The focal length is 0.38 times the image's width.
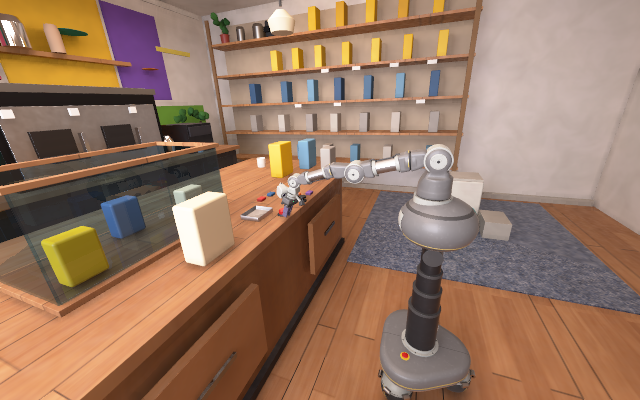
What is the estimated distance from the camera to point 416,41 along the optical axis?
3817 mm

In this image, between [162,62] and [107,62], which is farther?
[162,62]

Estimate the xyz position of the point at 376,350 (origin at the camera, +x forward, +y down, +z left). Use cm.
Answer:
(170.2, 99.7, -37.4)

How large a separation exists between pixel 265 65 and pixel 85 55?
2.562m

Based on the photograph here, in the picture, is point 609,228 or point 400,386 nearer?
point 400,386

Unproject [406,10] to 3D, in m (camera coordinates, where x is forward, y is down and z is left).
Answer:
(3.500, -2.582, -1.178)

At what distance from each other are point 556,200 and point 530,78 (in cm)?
184.2

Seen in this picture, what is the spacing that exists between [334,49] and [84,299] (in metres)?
4.528

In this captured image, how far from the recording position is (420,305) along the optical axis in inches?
51.39

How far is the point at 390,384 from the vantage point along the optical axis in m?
1.351

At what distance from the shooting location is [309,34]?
3964 mm

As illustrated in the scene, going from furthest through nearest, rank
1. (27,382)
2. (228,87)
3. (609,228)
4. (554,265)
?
(228,87) → (609,228) → (554,265) → (27,382)

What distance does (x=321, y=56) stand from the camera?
4052 mm

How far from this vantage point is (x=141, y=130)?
2.726 metres

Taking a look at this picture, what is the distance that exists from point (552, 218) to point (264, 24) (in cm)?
536.3

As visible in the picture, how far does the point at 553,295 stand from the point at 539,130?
2770mm

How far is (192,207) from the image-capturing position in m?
0.978

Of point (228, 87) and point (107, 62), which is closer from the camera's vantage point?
point (107, 62)

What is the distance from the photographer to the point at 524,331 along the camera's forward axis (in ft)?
5.907

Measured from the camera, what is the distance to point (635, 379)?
1.474m

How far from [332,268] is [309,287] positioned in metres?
0.434

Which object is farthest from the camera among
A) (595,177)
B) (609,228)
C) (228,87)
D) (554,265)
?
(228,87)

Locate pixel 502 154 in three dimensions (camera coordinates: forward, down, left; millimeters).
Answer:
(4014, -711, -2851)
